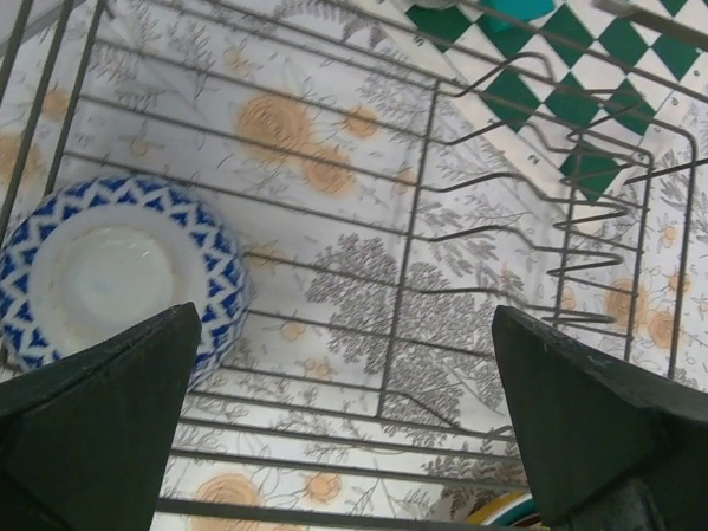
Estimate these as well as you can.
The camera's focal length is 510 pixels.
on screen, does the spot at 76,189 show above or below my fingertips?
above
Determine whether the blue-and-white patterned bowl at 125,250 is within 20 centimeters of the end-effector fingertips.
yes
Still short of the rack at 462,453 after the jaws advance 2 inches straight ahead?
no
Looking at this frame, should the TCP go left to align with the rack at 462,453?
no
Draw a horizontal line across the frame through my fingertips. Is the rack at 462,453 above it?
no
